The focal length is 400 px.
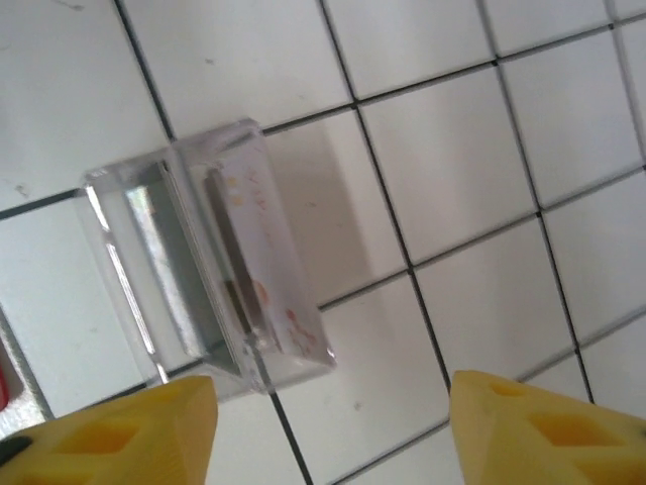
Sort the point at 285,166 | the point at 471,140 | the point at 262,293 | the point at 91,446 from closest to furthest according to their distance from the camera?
1. the point at 91,446
2. the point at 262,293
3. the point at 285,166
4. the point at 471,140

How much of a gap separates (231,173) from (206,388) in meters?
0.10

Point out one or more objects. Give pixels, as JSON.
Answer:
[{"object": "clear box", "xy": [191, 273]}]

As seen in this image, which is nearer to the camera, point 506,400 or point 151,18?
point 506,400

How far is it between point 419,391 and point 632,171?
219mm

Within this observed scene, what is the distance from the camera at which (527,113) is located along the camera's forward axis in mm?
255

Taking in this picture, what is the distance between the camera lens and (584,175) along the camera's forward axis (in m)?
0.27

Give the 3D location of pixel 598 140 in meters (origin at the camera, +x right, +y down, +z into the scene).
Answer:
(0.189, -0.073, 0.271)

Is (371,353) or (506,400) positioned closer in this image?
(506,400)

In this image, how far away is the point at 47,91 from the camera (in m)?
0.18

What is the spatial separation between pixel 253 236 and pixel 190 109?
0.08 metres

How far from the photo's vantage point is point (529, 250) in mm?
259

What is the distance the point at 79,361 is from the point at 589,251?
318 millimetres

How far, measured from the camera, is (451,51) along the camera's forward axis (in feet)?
0.78

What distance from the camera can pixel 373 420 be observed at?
234mm

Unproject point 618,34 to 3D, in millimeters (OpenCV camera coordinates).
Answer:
(204, -146, 272)

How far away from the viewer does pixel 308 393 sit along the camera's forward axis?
0.22 meters

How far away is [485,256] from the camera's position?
0.820ft
